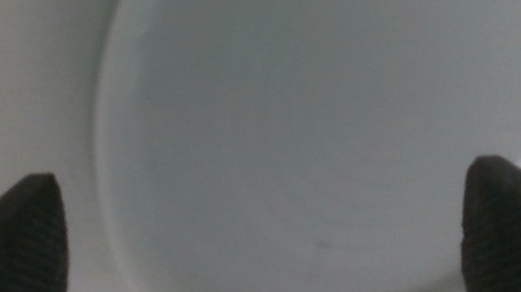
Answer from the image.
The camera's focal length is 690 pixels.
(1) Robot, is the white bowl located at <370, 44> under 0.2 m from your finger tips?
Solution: yes
